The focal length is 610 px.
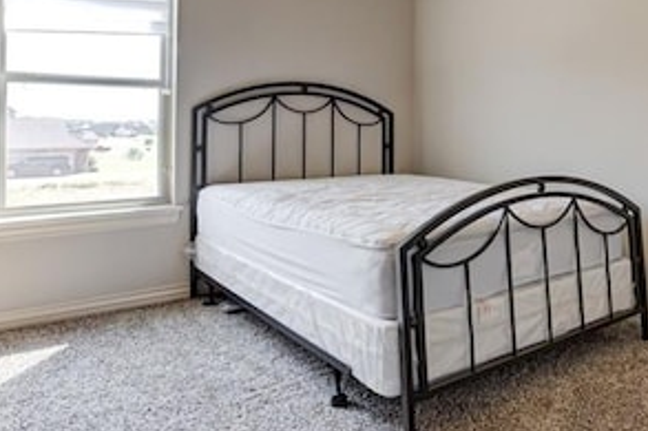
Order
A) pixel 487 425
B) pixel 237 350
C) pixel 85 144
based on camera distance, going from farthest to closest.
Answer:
1. pixel 85 144
2. pixel 237 350
3. pixel 487 425

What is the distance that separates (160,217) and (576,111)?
248cm

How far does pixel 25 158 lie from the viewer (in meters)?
3.40

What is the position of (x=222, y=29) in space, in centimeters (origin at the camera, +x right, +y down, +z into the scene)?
(-60, -116, 375)

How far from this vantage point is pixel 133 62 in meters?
3.58

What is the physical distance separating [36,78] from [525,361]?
9.19ft

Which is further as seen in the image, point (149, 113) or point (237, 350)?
point (149, 113)

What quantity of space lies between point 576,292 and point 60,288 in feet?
8.63

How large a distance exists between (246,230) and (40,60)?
1445 millimetres

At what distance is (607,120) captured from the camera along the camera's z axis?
3.08 meters

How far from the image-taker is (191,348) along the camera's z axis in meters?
3.06

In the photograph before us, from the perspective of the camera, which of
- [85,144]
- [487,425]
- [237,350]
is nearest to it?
[487,425]

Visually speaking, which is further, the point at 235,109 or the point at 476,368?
the point at 235,109

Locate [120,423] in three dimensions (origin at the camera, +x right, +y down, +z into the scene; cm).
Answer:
(-68, 70, 236)

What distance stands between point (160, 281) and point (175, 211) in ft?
1.37

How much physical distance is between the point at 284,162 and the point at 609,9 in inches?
87.3

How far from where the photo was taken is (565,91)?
10.9 ft

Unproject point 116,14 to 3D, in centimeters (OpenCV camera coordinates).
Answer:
(-114, -114, 350)

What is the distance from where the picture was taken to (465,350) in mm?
2164

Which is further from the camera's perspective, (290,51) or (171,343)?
(290,51)

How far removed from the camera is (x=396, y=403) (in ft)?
7.74

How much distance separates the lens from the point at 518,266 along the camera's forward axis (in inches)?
91.4

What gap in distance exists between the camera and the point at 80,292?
357 cm
